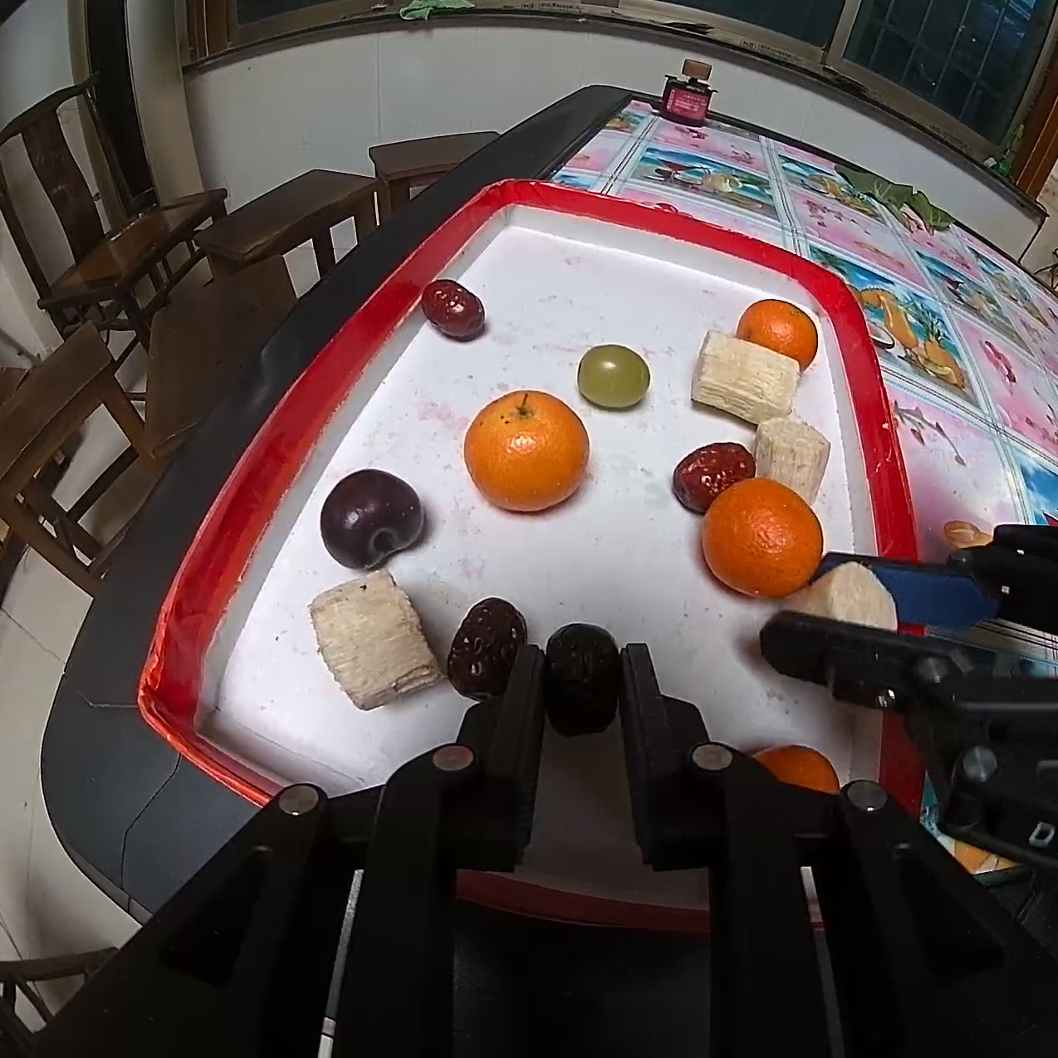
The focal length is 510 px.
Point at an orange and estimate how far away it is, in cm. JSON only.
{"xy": [524, 449], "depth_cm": 13.9}
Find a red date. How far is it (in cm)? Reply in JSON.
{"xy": [709, 468], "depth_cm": 16.1}
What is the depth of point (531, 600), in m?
0.147
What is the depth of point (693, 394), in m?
0.188
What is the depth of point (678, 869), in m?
0.066
